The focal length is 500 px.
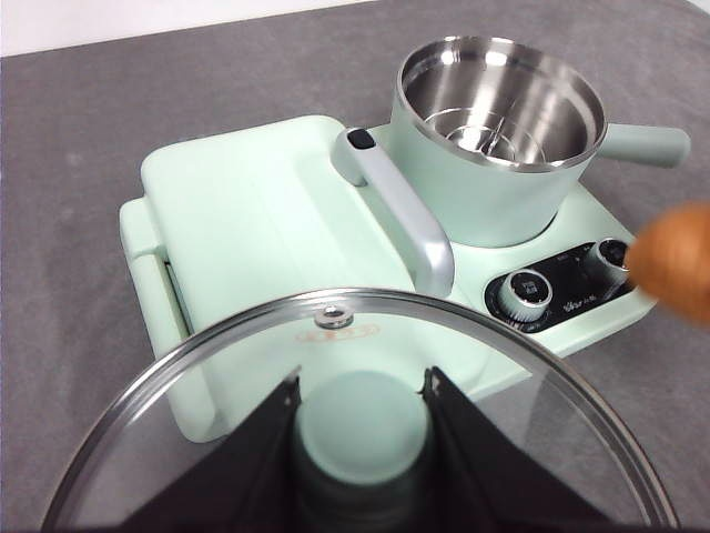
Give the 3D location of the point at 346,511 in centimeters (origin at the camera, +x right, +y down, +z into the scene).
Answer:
(-0.3, 4.5, 9.3)

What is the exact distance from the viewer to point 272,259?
0.331 metres

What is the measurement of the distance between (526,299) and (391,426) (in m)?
0.273

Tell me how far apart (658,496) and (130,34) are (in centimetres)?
70.7

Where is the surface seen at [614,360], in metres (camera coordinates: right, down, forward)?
(0.204, 0.076, 0.413)

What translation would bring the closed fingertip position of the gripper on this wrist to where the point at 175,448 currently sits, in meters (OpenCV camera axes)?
(-0.059, 0.031, 0.028)

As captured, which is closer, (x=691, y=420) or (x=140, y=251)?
(x=140, y=251)

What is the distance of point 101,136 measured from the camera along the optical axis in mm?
514

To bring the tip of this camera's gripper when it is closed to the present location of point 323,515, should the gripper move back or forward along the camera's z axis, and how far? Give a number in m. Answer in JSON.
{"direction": "back", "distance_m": 0.040}

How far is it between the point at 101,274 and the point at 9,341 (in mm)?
79

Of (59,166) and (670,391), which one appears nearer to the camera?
(670,391)

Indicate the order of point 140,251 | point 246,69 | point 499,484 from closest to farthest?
point 499,484 < point 140,251 < point 246,69

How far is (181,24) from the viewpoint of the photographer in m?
0.650

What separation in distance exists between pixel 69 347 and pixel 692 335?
504 millimetres

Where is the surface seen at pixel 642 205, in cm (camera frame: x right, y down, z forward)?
(29.3, -6.4, 53.2)

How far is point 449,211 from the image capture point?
1.225 feet

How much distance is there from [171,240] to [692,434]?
0.404 meters

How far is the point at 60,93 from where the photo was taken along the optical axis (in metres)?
0.547

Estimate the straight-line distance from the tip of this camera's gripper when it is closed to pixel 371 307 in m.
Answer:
0.056

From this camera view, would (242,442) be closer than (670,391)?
Yes

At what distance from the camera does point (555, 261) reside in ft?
1.281

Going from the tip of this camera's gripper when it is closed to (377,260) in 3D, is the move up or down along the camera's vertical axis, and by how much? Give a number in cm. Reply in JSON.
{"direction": "up", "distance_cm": 3.2}

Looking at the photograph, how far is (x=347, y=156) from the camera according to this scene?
1.179ft

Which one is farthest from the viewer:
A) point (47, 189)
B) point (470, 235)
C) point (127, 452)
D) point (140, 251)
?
point (47, 189)

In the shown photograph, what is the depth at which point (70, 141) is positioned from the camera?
50.4 cm

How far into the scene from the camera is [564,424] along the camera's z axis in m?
0.165

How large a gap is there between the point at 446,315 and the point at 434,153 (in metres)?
0.188
